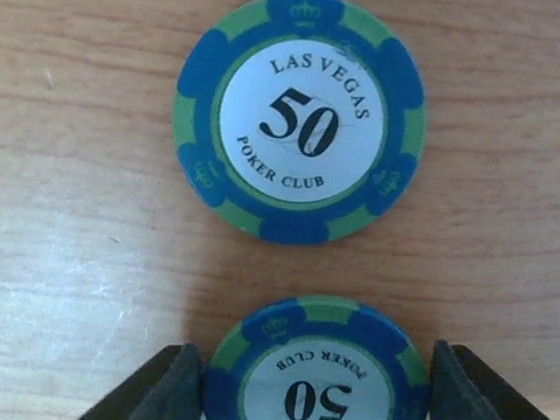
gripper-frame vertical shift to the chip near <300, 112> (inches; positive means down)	-1.8
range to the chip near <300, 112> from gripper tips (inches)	1.8
